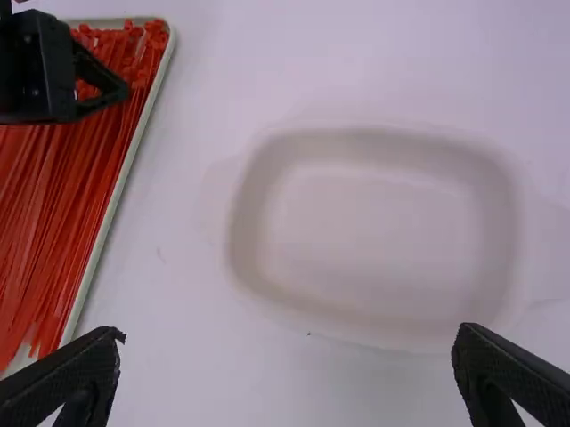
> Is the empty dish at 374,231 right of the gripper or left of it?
Right
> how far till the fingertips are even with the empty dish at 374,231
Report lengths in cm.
15.8 cm
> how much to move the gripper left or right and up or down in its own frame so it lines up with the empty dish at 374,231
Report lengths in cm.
Right: 6.4 cm, down: 5.0 cm
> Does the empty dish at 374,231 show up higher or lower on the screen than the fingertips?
Higher
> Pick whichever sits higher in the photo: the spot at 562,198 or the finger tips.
The spot at 562,198
